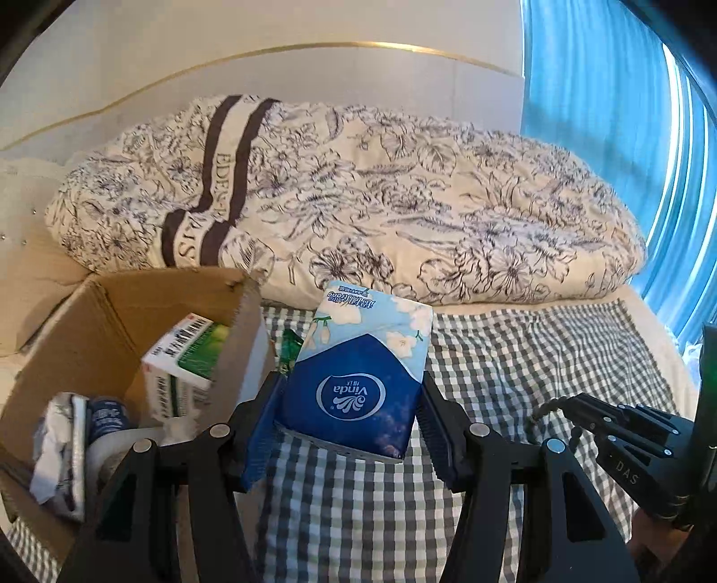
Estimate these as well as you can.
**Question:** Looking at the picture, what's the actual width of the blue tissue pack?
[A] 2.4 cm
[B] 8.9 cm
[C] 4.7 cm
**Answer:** C

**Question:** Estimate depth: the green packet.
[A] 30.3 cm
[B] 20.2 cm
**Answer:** A

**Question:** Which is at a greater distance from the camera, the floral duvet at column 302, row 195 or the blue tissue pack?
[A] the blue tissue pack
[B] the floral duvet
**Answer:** B

